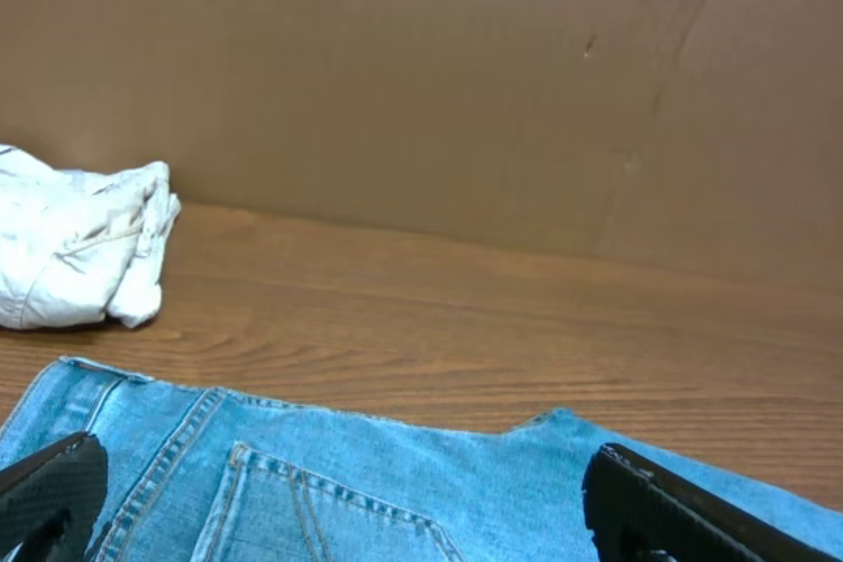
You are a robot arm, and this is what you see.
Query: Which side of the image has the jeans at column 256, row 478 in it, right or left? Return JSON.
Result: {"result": "left"}
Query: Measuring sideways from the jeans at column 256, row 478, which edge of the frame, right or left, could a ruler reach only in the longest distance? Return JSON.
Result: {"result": "right"}
